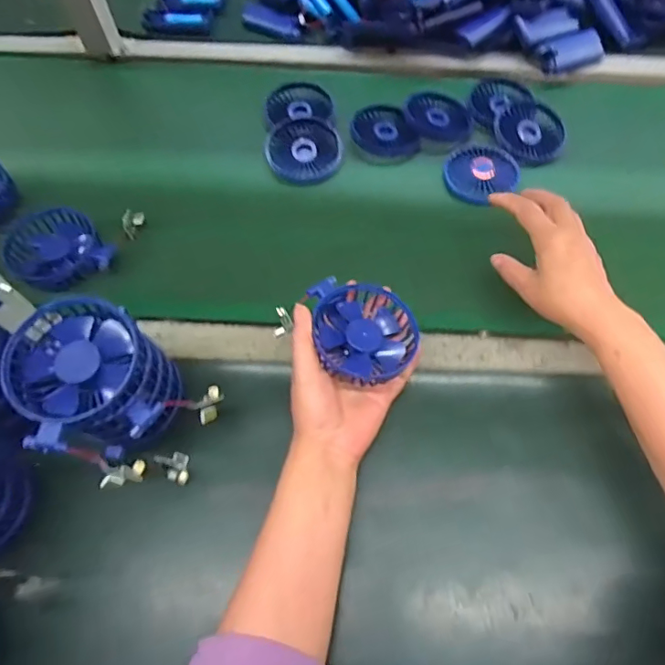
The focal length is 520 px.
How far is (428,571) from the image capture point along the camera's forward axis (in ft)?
1.317

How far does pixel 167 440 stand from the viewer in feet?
1.458

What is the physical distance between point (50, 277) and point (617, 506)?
0.573 metres

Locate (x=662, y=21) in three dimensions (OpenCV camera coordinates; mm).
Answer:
(431, -405, 652)

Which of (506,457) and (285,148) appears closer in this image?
(506,457)

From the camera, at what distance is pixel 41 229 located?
21.76 inches

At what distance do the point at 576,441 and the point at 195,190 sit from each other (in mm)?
480

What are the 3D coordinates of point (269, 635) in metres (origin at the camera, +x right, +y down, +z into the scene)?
(-0.040, 0.196, 0.334)

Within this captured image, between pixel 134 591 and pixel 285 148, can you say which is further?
pixel 285 148

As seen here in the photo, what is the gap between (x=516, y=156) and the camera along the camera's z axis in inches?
23.42

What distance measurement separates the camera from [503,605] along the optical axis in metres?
0.390

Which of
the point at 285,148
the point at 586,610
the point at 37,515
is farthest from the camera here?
the point at 285,148

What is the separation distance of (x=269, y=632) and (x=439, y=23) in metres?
0.707

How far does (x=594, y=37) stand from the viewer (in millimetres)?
656

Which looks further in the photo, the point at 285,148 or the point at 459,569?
the point at 285,148

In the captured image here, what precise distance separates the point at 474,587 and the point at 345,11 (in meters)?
0.712

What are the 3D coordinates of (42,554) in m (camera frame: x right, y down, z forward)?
(-0.234, 0.180, 0.430)

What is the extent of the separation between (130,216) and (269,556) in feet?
1.263

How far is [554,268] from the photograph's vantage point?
41.5 cm

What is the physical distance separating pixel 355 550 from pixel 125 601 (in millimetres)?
210

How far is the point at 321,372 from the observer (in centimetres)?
40.7

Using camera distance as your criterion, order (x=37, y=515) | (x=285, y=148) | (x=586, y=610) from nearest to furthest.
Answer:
(x=586, y=610), (x=37, y=515), (x=285, y=148)

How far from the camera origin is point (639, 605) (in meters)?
0.378
